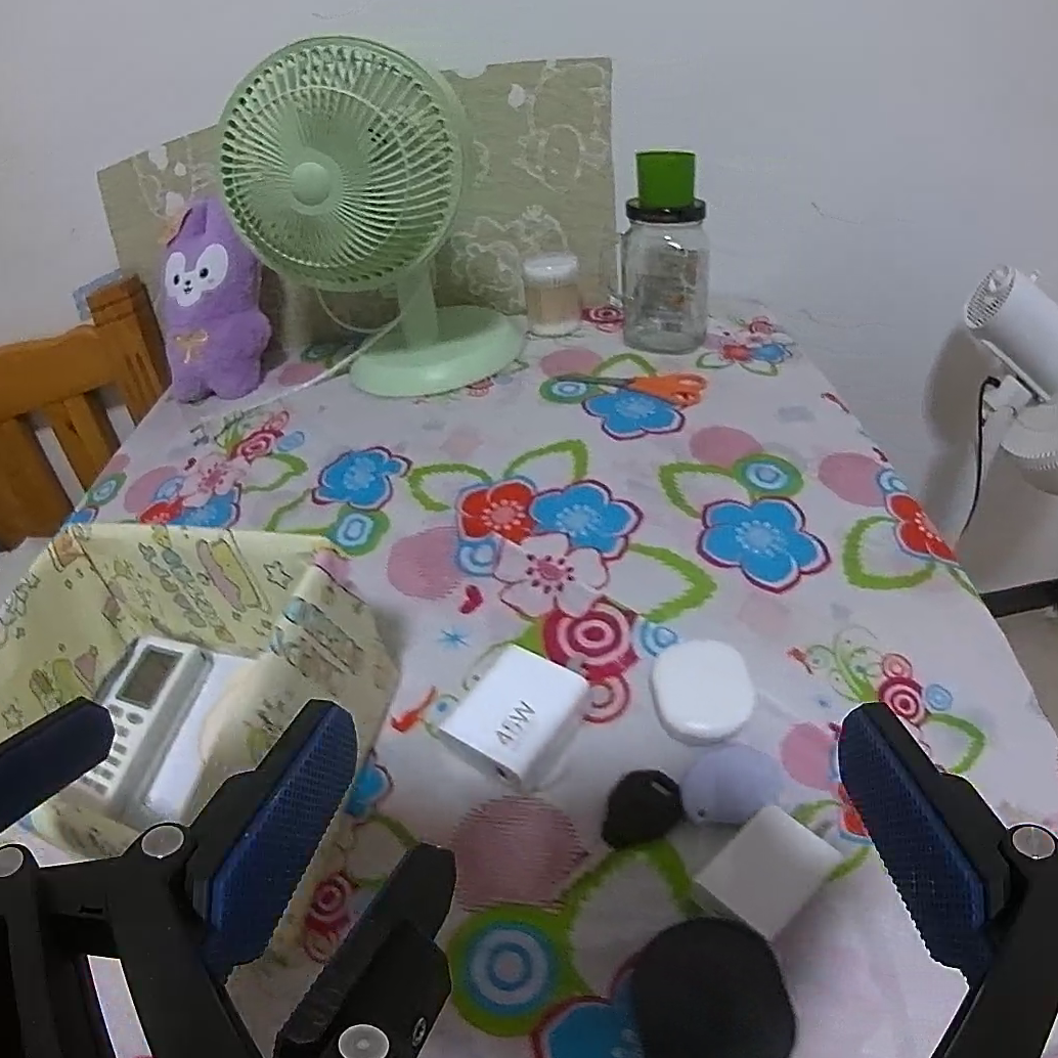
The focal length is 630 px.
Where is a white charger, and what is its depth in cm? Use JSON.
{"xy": [512, 732], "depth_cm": 25.6}
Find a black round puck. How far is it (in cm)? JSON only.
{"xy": [711, 1011], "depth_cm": 16.6}
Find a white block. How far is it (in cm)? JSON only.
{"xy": [765, 873], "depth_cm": 20.3}
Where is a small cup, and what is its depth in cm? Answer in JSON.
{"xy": [553, 295], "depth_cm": 59.1}
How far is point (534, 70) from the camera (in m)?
0.50
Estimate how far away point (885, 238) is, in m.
0.64
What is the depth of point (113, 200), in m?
0.49
